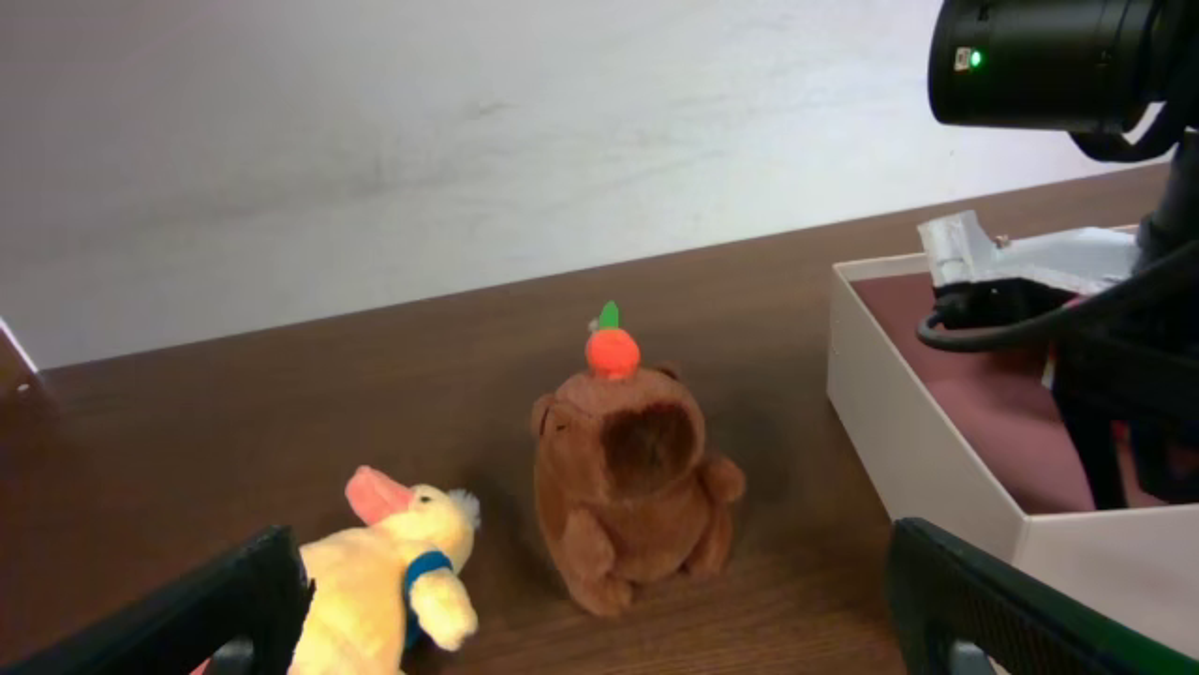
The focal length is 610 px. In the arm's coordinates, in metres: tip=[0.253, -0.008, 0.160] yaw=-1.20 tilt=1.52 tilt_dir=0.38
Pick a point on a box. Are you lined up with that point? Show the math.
Box: pixel (1113, 555)
Going straight down, the gripper lands: below the picture
Error right in the picture ≈ 0.142 m
Error up in the picture ≈ 0.059 m
Picture right, in the arm's axes = (cos(yaw), sin(yaw)) = (cos(-1.20), sin(-1.20)) = (0.362, -0.932)
Picture up, in the arm's axes = (-sin(yaw), cos(yaw)) = (0.932, 0.362)
Move = error right × picture right + error up × picture up = 0.142 × (0.362, -0.932) + 0.059 × (0.932, 0.362) = (0.106, -0.111) m
Goal = tip + move = (0.253, -0.008) + (0.106, -0.111) = (0.359, -0.119) m
Distance to move = √(0.106² + (-0.111)²) = 0.153 m
Lined up (within 0.02 m)? 0.153 ≥ 0.02, so no
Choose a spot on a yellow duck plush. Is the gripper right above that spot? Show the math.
Yellow duck plush: pixel (384, 565)
Going straight down, the gripper lands: below the picture
Error right in the picture ≈ -0.112 m
Error up in the picture ≈ 0.113 m
Picture right, in the arm's axes = (cos(yaw), sin(yaw)) = (cos(-1.20), sin(-1.20)) = (0.362, -0.932)
Picture up, in the arm's axes = (-sin(yaw), cos(yaw)) = (0.932, 0.362)
Move = error right × picture right + error up × picture up = -0.112 × (0.362, -0.932) + 0.113 × (0.932, 0.362) = (0.065, 0.145) m
Goal = tip + move = (0.253, -0.008) + (0.065, 0.145) = (0.318, 0.137) m
Distance to move = √(0.065² + 0.145²) = 0.159 m
Lined up (within 0.02 m)? 0.159 ≥ 0.02, so no
